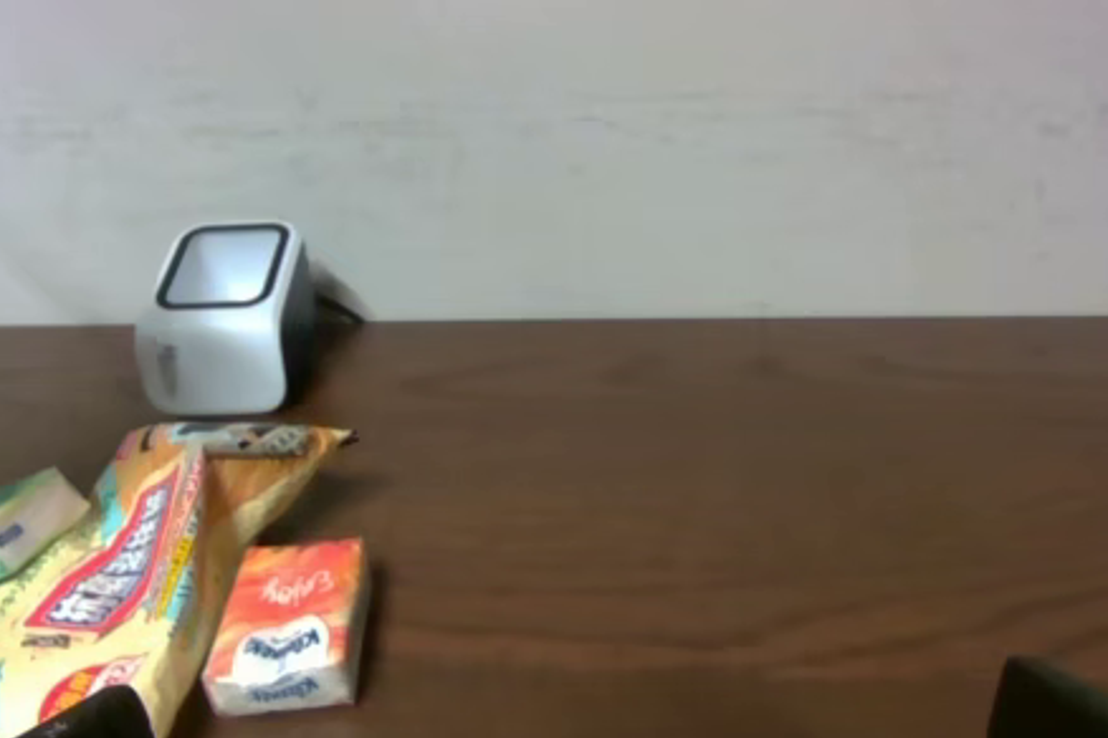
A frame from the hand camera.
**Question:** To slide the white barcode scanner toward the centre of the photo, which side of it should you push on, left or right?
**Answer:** Left.

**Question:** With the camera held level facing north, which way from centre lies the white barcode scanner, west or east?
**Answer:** West.

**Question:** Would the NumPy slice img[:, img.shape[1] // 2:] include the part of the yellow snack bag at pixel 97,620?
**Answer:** No.

